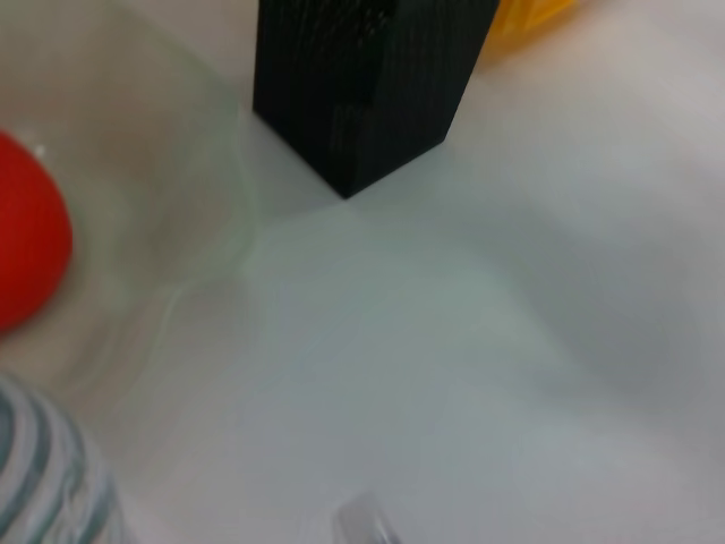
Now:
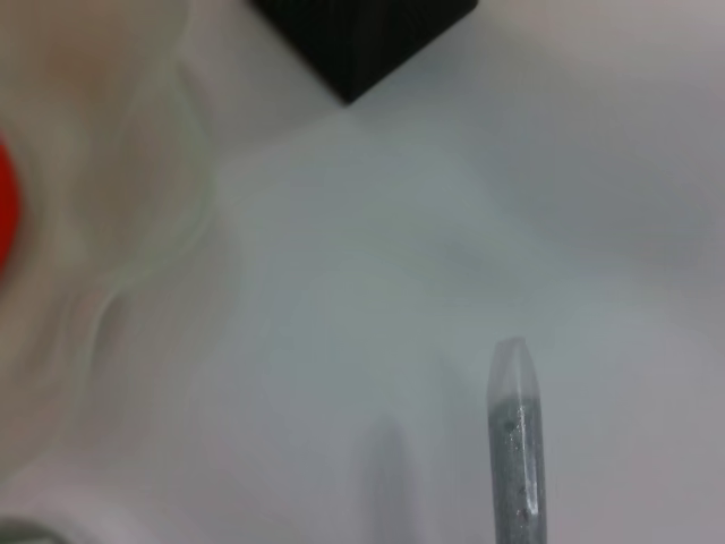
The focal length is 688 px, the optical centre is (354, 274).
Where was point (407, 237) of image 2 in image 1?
[393, 303]
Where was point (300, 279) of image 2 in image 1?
[304, 330]
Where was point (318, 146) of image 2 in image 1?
[320, 230]
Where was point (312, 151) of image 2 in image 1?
[315, 233]
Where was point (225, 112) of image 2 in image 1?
[245, 199]
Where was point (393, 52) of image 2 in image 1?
[383, 163]
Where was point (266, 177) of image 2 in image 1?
[277, 249]
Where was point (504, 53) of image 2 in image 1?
[465, 176]
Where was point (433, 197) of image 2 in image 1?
[413, 275]
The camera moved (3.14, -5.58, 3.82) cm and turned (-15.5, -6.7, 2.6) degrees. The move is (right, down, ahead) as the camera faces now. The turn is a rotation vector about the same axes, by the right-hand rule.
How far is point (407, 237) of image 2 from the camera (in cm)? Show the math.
In image 1: (393, 303)
Lens distortion: small
With the camera's turn undone = (393, 303) rotated by (15.5, 6.7, -2.6) degrees = (474, 109)
Shift in y = 109 − 237 = -128 px
Pixels from centre = 109 − 274 = -165 px
Depth = (focal length × move down − pixels from centre × move ahead) / shift = (688 × (-5.58) − (-165) × 3.82) / (-128) = (-3839.04 − (-630.3)) / (-128) = -3208.74 / (-128) = 25.1 cm
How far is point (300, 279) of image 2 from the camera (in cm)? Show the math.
In image 1: (304, 330)
Lens distortion: small
With the camera's turn undone = (304, 330) rotated by (15.5, 6.7, -2.6) degrees = (383, 142)
Shift in y = 142 − 279 = -137 px
Pixels from centre = 142 − 274 = -132 px
Depth = (focal length × move down − pixels from centre × move ahead) / shift = (688 × (-5.58) − (-132) × 3.82) / (-137) = (-3839.04 − (-504.24)) / (-137) = -3334.8 / (-137) = 24.3 cm
